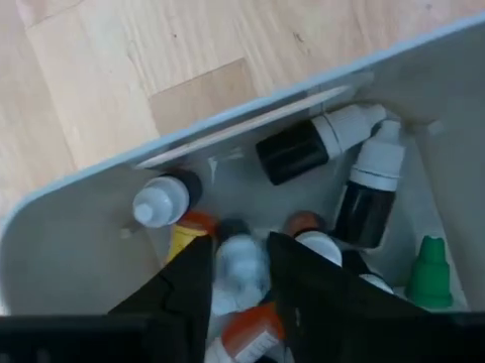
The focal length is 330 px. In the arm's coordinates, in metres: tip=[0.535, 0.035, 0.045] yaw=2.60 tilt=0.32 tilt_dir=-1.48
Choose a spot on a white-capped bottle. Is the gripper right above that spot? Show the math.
White-capped bottle: at (237, 258)
Spot straight below the gripper: (237, 242)
Gap right in the image: about 0.002 m
Gap up in the image: about -0.003 m
Image right, in the arm's axes = (cos(yaw), sin(yaw)) = (cos(2.60), sin(2.60)) = (-0.857, 0.516)
Image up, in the arm's axes = (-sin(yaw), cos(yaw)) = (-0.516, -0.857)
Move = gap right * image right + gap up * image up = 0.002 * (-0.857, 0.516) + (-0.003) * (-0.516, -0.857) = (0.000, 0.004) m
New position = tip + move = (0.535, 0.035) + (0.000, 0.004) = (0.535, 0.039) m
Length of the move = sqrt(0.000^2 + 0.004^2) = 0.004 m
Lined up (within 0.02 m)? 0.004 < 0.02, so yes
